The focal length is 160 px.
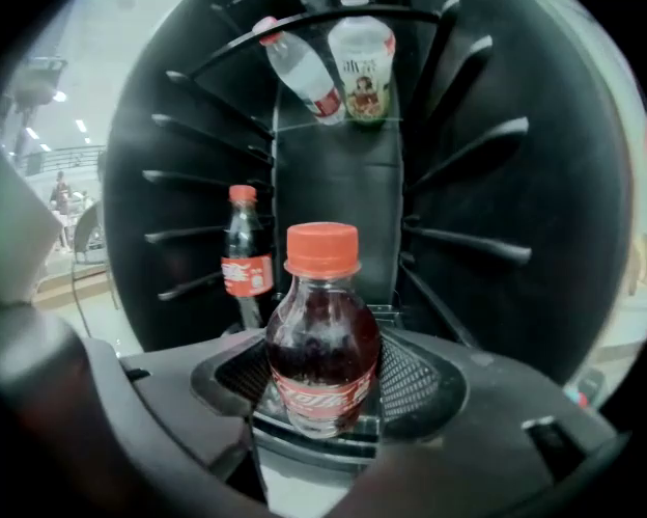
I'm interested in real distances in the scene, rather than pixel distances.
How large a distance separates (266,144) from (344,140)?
17.6cm

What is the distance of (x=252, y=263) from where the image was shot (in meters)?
0.17

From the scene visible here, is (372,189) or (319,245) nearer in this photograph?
(319,245)

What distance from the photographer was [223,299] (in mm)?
215

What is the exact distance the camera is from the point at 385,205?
292 mm

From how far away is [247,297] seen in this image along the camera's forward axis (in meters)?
0.17

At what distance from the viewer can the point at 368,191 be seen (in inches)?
11.53

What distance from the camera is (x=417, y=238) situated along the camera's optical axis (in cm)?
22.3

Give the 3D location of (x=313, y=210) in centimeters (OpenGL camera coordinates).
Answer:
(-2.1, 10.6, -32.6)

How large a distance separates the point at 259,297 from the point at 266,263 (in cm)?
4.5

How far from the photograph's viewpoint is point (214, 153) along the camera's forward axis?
0.578ft

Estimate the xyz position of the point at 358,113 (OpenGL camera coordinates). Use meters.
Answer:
(0.068, 0.279, -0.228)

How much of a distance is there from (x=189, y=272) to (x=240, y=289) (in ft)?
0.26

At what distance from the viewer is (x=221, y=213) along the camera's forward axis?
0.21 meters

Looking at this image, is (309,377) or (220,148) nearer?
(309,377)

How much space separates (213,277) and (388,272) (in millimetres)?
324

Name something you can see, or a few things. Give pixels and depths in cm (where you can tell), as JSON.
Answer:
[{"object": "white drink bottle", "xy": [362, 61]}, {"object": "taller cola bottle", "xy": [246, 259], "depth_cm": 16.4}, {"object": "red cap", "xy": [322, 249], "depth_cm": 7.2}, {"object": "clear water bottle", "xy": [302, 72]}, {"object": "black fridge", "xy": [487, 202]}]

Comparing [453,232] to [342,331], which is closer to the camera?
[342,331]
